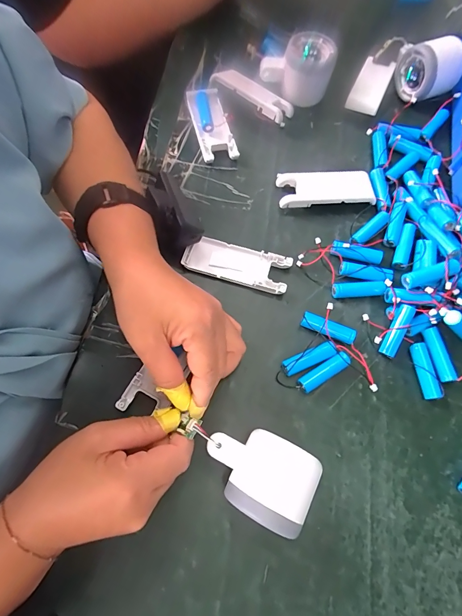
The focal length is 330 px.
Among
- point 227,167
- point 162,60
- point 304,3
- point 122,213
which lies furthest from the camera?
point 304,3

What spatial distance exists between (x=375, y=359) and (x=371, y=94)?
1.031 feet

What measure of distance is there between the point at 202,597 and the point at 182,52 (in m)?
0.590

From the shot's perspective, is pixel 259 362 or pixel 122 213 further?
pixel 259 362

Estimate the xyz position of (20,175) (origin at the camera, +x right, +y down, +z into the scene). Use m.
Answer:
(-0.149, -0.095, 0.234)

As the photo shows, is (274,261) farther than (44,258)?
Yes

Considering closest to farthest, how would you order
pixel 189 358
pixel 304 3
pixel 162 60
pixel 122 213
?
pixel 189 358 < pixel 122 213 < pixel 162 60 < pixel 304 3

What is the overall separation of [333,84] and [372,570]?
0.518m

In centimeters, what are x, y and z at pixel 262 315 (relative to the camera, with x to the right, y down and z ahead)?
(3.1, 0.7, 32.6)

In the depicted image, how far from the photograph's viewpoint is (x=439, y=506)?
27.2 cm

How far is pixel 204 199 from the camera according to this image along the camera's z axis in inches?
14.30

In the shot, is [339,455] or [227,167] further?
[227,167]

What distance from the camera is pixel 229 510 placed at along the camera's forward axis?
0.266 m

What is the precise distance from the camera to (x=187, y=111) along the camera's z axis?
39.7 cm

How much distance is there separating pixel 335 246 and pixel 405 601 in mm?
298

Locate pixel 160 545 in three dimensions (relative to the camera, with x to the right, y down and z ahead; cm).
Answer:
(-5.4, 18.1, 25.1)

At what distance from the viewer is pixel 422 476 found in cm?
28.0

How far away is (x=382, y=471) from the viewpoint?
0.280m

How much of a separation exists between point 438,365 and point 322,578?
0.656ft

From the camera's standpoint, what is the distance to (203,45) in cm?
43.6

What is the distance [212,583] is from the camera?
24.7cm

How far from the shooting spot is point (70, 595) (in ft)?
0.743

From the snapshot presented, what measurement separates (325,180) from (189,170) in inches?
5.91
